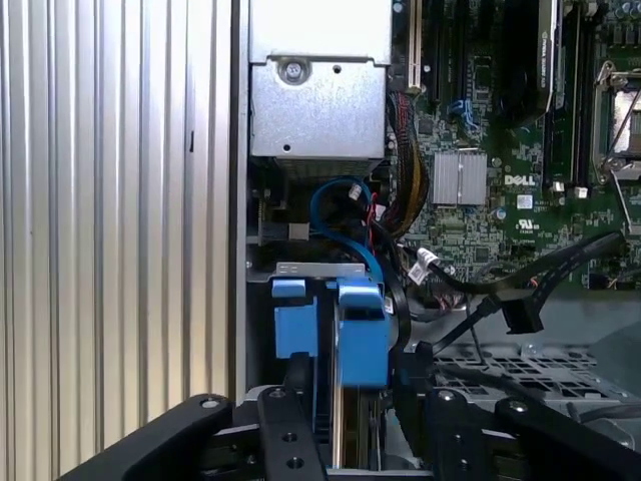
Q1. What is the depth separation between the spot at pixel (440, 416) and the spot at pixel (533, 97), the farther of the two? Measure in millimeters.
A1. 160 mm

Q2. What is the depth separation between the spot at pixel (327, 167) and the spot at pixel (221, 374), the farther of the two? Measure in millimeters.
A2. 150 mm

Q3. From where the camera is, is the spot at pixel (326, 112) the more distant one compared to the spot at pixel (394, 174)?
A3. no

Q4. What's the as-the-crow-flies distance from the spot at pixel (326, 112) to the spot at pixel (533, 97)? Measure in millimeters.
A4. 164 mm

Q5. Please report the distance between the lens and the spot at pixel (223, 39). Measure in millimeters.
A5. 347 mm

